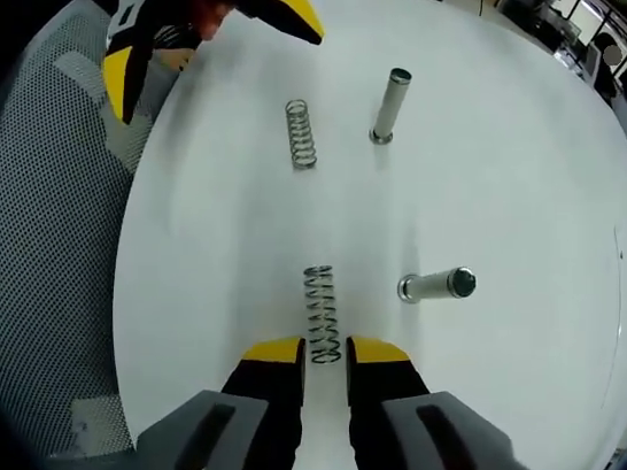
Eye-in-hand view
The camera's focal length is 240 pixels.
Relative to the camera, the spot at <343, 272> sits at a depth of 13.5 cm.
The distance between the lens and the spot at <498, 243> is 13.6 cm.
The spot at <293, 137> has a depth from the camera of 15.7 cm.
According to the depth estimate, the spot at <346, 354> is 12.2 cm from the camera.
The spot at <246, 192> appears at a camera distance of 15.0 cm.
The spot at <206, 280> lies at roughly 13.6 cm from the camera.
